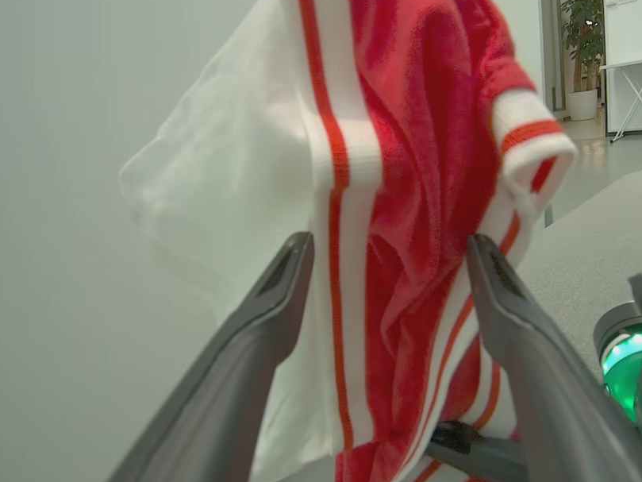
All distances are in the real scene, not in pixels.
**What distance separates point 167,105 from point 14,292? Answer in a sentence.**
The actual distance between point 167,105 and point 14,292 is close to 29.8 centimetres.

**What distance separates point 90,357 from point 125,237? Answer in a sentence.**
The actual distance between point 90,357 and point 125,237 is close to 16.4 centimetres.

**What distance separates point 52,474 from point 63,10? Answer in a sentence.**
The actual distance between point 52,474 and point 63,10 is close to 57.9 centimetres.

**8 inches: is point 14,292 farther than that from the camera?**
Yes

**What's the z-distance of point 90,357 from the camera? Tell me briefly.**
Point 90,357 sits 55.7 centimetres from the camera.

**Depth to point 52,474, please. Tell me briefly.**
Point 52,474 sits 54.6 centimetres from the camera.

